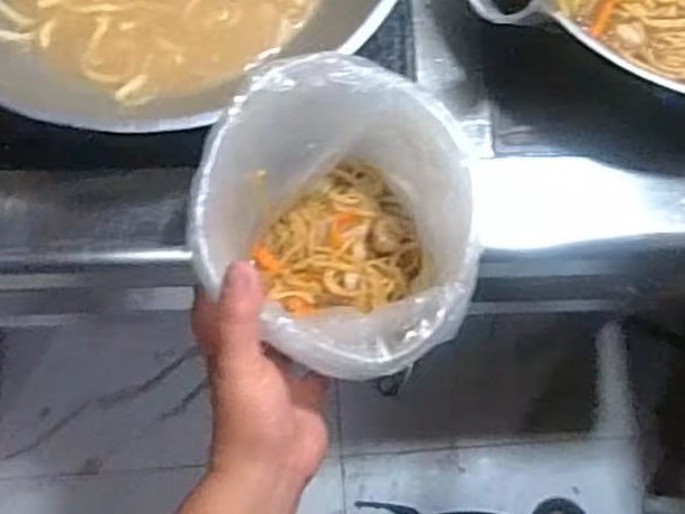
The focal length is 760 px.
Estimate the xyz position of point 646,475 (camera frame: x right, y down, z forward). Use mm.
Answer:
(496, 356, 1238)

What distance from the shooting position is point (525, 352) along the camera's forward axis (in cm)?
124.6

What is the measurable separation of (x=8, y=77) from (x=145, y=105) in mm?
80

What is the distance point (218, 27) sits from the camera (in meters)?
0.507

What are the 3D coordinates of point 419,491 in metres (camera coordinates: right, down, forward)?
(0.128, 0.388, 1.258)

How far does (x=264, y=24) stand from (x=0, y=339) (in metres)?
0.909

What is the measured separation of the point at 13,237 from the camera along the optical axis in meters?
0.561

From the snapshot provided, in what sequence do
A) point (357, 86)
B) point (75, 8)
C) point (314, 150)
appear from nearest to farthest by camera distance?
point (357, 86) < point (314, 150) < point (75, 8)

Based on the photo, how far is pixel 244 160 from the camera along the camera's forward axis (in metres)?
0.415

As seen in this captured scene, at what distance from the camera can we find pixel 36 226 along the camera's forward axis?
569 mm

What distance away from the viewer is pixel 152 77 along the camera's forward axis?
19.24 inches

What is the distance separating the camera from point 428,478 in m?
1.262

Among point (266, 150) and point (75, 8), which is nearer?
point (266, 150)

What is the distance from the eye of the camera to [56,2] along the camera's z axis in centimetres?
49.9

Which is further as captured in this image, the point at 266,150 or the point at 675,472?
the point at 675,472

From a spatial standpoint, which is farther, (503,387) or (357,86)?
(503,387)

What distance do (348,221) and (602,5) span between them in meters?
0.226

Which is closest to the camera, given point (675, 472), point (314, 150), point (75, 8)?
point (314, 150)

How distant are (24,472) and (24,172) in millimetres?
903

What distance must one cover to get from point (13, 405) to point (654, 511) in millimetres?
1059

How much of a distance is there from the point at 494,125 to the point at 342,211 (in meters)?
0.134

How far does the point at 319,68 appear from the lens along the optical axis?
0.393 metres

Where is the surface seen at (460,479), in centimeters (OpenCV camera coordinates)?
(19.7, 37.0, 126.0)
